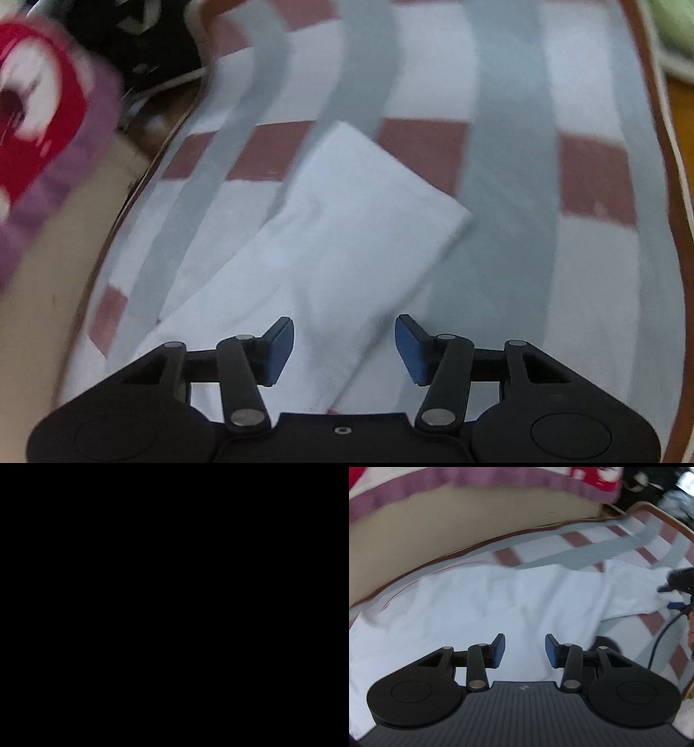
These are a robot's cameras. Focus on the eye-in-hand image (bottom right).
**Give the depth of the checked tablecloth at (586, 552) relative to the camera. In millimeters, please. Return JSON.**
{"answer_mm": 348}

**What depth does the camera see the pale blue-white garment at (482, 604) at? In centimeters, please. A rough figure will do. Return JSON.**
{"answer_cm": 25}

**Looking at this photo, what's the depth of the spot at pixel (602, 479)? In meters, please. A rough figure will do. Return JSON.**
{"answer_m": 0.34}

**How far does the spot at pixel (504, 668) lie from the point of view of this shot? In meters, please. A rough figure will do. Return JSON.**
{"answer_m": 0.20}

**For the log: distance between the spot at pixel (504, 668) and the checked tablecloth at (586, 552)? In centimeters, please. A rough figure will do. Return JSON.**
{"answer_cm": 31}

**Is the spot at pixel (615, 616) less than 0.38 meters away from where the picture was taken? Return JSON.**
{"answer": true}

